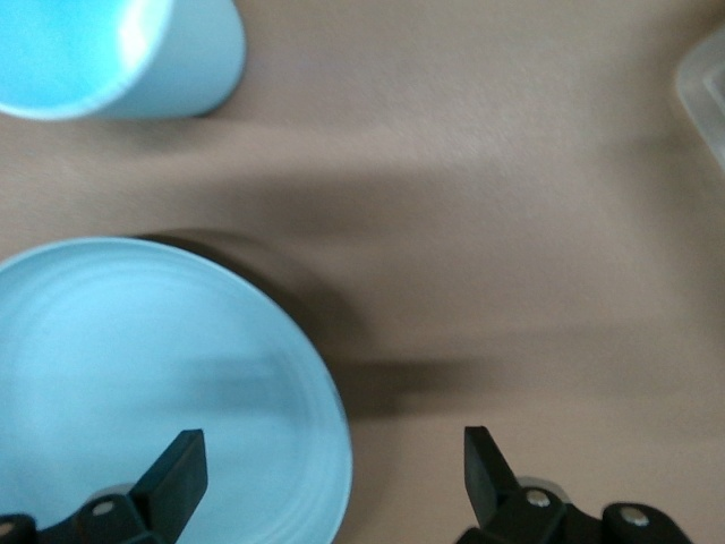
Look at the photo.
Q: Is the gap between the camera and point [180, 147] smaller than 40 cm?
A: yes
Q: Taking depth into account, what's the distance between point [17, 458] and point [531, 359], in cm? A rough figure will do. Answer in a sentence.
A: The Euclidean distance from point [17, 458] to point [531, 359] measures 27 cm.
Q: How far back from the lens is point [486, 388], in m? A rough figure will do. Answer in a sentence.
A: Looking through the camera, point [486, 388] is about 0.21 m away.
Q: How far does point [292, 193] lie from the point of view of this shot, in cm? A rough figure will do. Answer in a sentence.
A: Point [292, 193] is at a depth of 20 cm.
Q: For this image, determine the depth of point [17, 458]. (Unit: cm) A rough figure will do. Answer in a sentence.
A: The camera is separated from point [17, 458] by 23 cm.
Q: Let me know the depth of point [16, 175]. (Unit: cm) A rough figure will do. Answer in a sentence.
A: From the lens, point [16, 175] is about 20 cm away.
